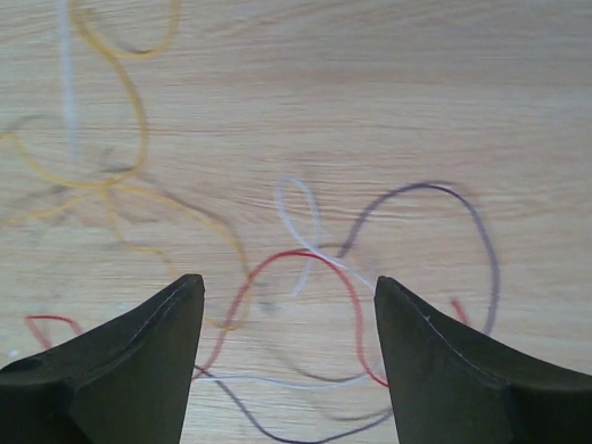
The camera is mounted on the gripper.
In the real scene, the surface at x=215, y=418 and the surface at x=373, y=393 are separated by 4 in, point to point.
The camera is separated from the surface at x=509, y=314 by 11 in.
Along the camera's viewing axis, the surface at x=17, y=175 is 12 in out.
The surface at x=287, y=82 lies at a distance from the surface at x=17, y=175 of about 8 in.
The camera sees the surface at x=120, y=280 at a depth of 12 in.
